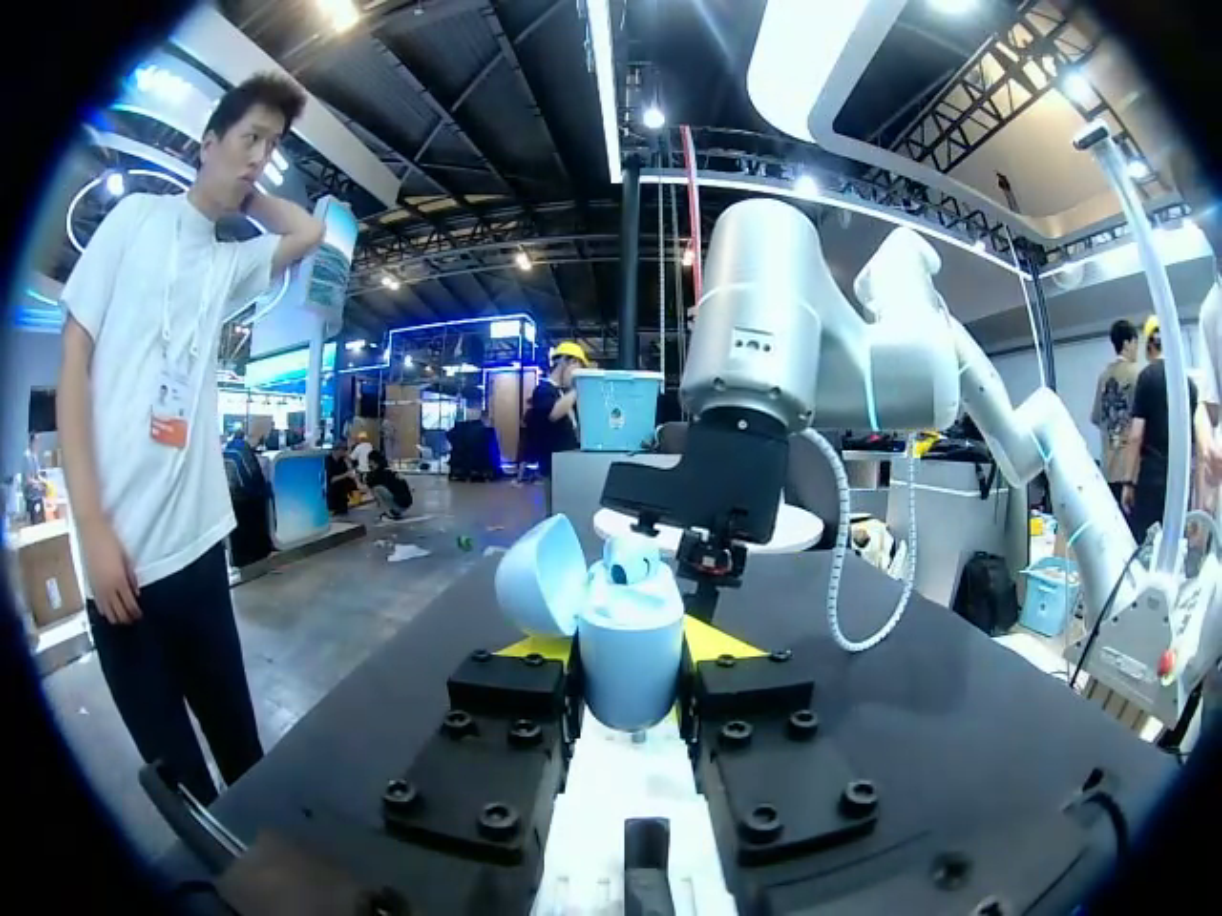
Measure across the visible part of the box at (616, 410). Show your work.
Actual span ≈ 31.0 cm
Edge pixels: (578, 409), (656, 412)
Apparent span = sqrt((656 - 578)^2 + (412 - 409)^2) = 78 px
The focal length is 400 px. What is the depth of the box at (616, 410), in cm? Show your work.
Depth = focal length * actual span / apparent span = 400 * 31.0 / 78 = 159.0 cm
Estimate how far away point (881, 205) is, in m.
2.630
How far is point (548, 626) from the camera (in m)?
0.092
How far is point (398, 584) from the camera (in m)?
2.078
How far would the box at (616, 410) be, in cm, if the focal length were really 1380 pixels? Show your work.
Depth = focal length * actual span / apparent span = 1380 * 31.0 / 78 = 548.5 cm
